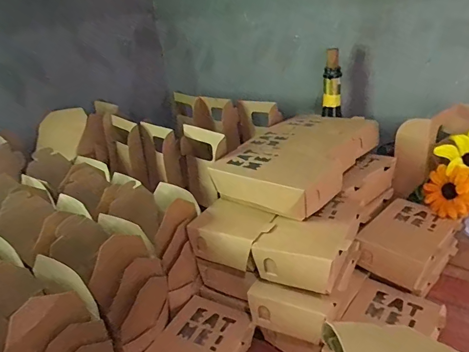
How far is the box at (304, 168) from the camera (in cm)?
56.4
